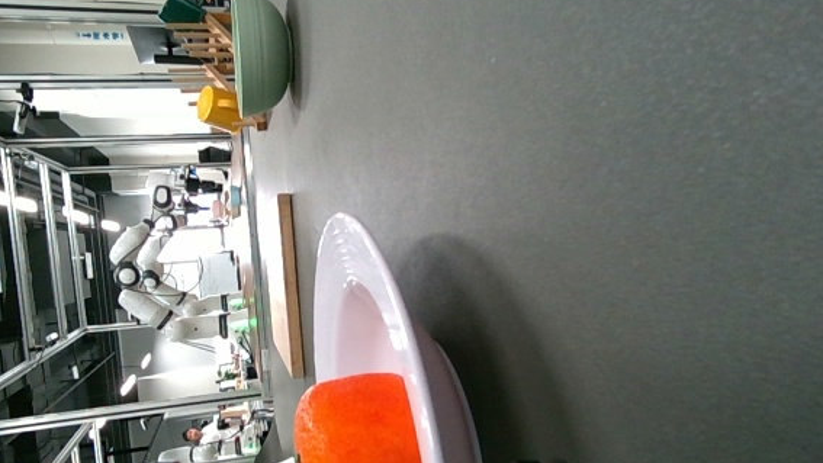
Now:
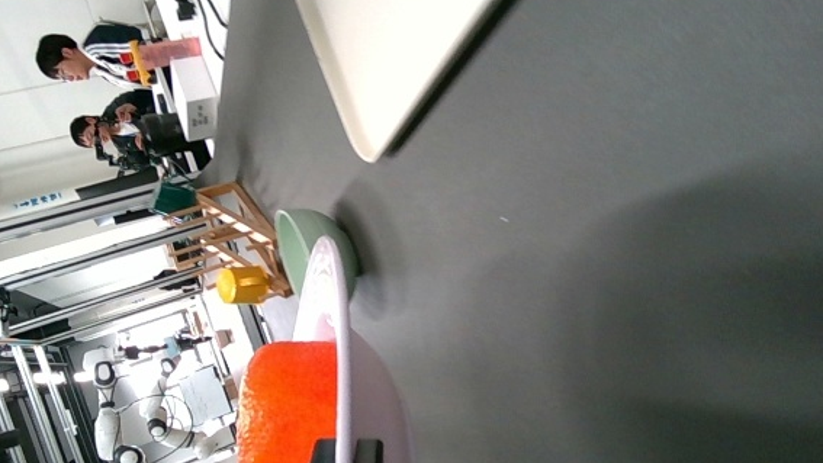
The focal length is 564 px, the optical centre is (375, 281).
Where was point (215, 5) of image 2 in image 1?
out of view
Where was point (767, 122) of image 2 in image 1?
out of view
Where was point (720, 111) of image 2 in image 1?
out of view
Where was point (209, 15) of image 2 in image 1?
out of view
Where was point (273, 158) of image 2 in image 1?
out of view
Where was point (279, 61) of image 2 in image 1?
out of view
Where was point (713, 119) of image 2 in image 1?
out of view
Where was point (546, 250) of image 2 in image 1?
out of view
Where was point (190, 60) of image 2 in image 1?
out of view
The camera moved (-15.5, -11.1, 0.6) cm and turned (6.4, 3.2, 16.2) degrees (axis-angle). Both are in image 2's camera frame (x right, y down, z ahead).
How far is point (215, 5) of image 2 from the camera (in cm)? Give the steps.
In image 1: out of view, so can't triangulate
Depth ≈ 84.3 cm
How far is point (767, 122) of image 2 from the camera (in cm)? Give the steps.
In image 1: out of view, so can't triangulate
Depth ≈ 17.8 cm
